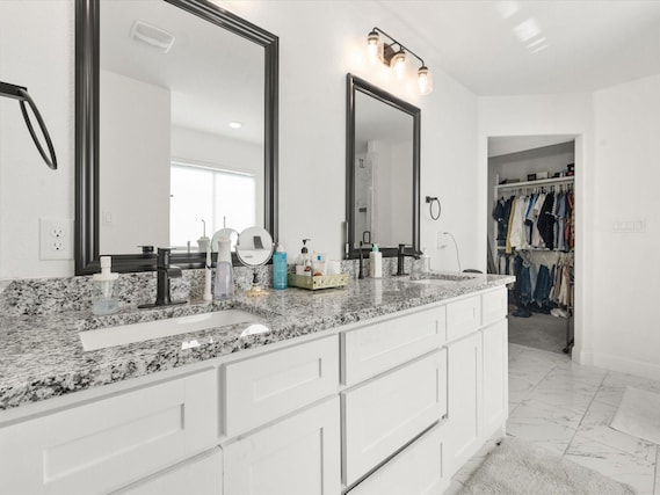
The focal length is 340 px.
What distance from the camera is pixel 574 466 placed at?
1.70 meters

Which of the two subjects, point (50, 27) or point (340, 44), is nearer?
point (50, 27)

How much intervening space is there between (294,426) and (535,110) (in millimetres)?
3584

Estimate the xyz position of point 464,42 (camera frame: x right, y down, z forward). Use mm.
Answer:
(928, -1420, 2376)

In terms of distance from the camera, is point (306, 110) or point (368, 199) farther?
point (368, 199)

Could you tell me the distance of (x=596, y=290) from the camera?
126 inches

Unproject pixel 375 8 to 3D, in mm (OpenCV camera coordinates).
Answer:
(268, -1424, 2039)

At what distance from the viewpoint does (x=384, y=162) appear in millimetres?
2138

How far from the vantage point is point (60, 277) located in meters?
1.00

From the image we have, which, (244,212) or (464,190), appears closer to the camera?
(244,212)

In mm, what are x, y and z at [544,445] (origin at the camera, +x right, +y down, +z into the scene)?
(1186, 1097, 1910)

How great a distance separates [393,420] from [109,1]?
1.68 m

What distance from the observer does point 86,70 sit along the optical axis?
41.2 inches

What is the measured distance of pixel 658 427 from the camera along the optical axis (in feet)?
6.91

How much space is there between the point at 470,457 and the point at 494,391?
0.37 m

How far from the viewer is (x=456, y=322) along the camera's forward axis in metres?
1.54

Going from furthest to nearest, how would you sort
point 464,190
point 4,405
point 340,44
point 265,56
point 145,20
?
1. point 464,190
2. point 340,44
3. point 265,56
4. point 145,20
5. point 4,405

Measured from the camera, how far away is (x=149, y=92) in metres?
1.20

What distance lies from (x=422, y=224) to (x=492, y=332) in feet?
3.06

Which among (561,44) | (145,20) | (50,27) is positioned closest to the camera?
(50,27)

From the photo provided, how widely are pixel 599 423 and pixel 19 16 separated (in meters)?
3.31

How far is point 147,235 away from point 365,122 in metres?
1.38

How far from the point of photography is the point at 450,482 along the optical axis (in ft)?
5.22
